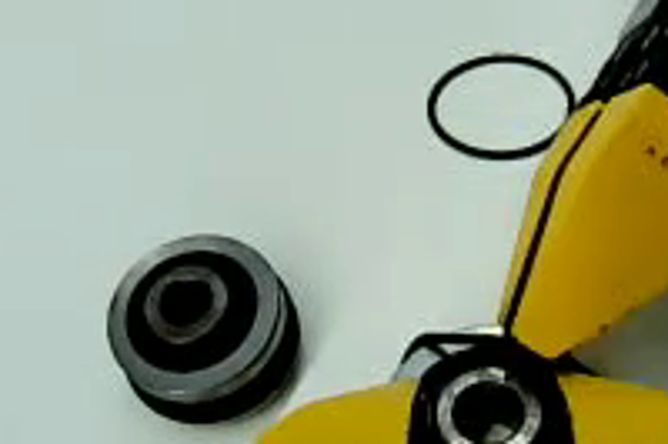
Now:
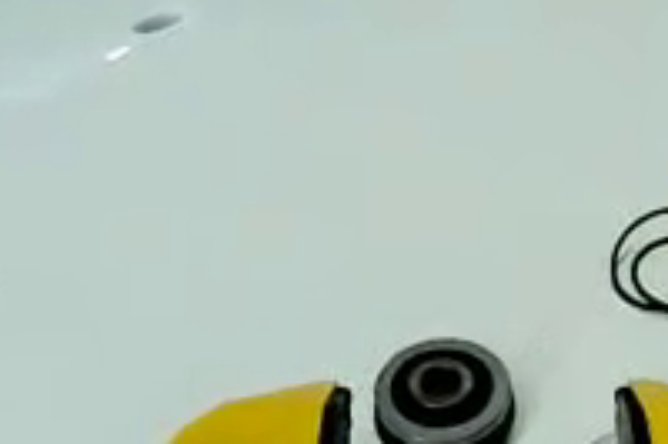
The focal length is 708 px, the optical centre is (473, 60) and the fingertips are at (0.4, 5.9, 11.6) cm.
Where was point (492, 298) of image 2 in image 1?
[276, 180]
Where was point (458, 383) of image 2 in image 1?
[209, 302]
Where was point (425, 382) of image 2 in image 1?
[166, 305]
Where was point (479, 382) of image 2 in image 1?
[237, 296]
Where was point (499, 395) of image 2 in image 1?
[267, 313]
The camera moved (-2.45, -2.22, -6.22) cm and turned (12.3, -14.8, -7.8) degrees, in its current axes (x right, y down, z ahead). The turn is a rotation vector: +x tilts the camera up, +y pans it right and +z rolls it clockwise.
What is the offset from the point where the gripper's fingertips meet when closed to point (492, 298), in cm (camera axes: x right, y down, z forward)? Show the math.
In image 1: (276, 180)
Lens distortion: too large to triangulate
Estimated depth: about 25.4 cm
Right of the camera: about 0.7 cm
Down from the camera: about 8.9 cm
From the fingertips = (right, down, depth) - fingertips = (0.7, 8.9, 25.4) - (0.4, 5.9, 11.6) = (0.3, 3.0, 13.8) cm
Would the fingertips close on that exact spot? no
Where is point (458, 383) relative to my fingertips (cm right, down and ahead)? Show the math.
In image 1: (209, 302)
Lens distortion: too large to triangulate
Estimated depth: about 19.8 cm
Right of the camera: about -0.4 cm
Down from the camera: about 9.8 cm
From the fingertips = (right, down, depth) - fingertips = (-0.4, 9.8, 19.8) - (0.4, 5.9, 11.6) = (-0.8, 3.9, 8.2) cm
Would the fingertips close on that exact spot? no
